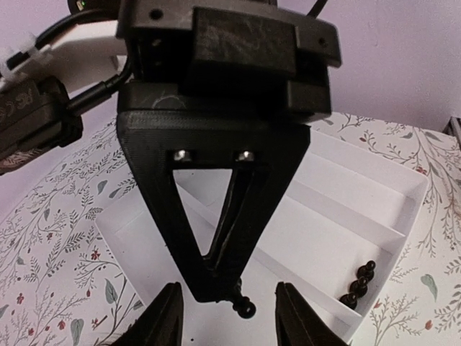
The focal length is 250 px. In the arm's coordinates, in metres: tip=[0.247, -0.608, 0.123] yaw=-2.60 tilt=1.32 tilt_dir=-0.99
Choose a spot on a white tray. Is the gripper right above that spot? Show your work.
White tray: pixel (346, 213)
Going straight down, the gripper lands at: (229, 294)
Error right in the picture ≈ 0.096 m
Error up in the picture ≈ 0.095 m
Picture right, in the arm's axes = (cos(yaw), sin(yaw)) = (cos(-2.60), sin(-2.60)) = (-0.857, -0.516)
Picture up, in the arm's axes = (-sin(yaw), cos(yaw)) = (0.516, -0.857)
Move = error right × picture right + error up × picture up = 0.096 × (-0.857, -0.516) + 0.095 × (0.516, -0.857) = (-0.033, -0.131) m
Goal = tip + move = (0.247, -0.608) + (-0.033, -0.131) = (0.214, -0.739) m
Distance to move = √((-0.033)² + (-0.131)²) = 0.135 m
Lined up (within 0.02 m)? 0.135 ≥ 0.02, so no
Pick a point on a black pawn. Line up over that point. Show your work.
Black pawn: pixel (365, 270)
Going straight down, the gripper lands at: (229, 294)
Error right in the picture ≈ 0.098 m
Error up in the picture ≈ 0.038 m
Picture right, in the arm's axes = (cos(yaw), sin(yaw)) = (cos(-2.60), sin(-2.60)) = (-0.857, -0.516)
Picture up, in the arm's axes = (-sin(yaw), cos(yaw)) = (0.516, -0.857)
Move = error right × picture right + error up × picture up = 0.098 × (-0.857, -0.516) + 0.038 × (0.516, -0.857) = (-0.064, -0.083) m
Goal = tip + move = (0.247, -0.608) + (-0.064, -0.083) = (0.183, -0.691) m
Distance to move = √((-0.064)² + (-0.083)²) = 0.105 m
Already lined up (within 0.02 m)? 0.105 ≥ 0.02, so no
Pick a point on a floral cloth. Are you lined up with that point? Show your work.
Floral cloth: pixel (66, 293)
Going straight down, the gripper lands at: (229, 294)
Error right in the picture ≈ -0.213 m
Error up in the picture ≈ 0.036 m
Picture right, in the arm's axes = (cos(yaw), sin(yaw)) = (cos(-2.60), sin(-2.60)) = (-0.857, -0.516)
Picture up, in the arm's axes = (-sin(yaw), cos(yaw)) = (0.516, -0.857)
Move = error right × picture right + error up × picture up = -0.213 × (-0.857, -0.516) + 0.036 × (0.516, -0.857) = (0.201, 0.079) m
Goal = tip + move = (0.247, -0.608) + (0.201, 0.079) = (0.448, -0.529) m
Distance to move = √(0.201² + 0.079²) = 0.216 m
Lined up (within 0.02 m)? 0.216 ≥ 0.02, so no
